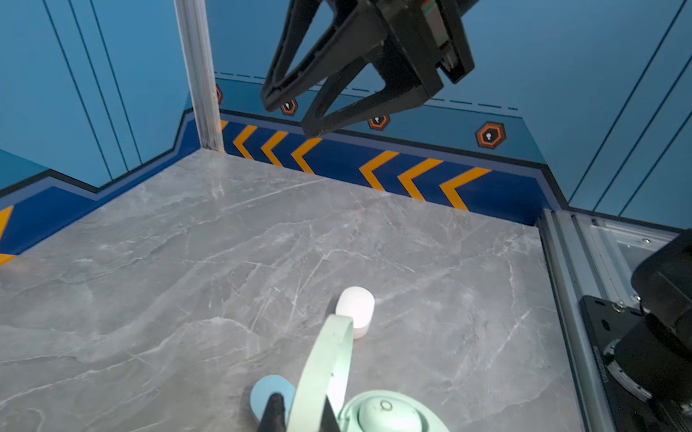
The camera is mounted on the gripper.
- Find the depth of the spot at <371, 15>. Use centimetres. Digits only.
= 14.2
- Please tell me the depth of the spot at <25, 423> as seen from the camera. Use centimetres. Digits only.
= 22.9
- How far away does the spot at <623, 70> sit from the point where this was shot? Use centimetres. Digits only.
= 50.7
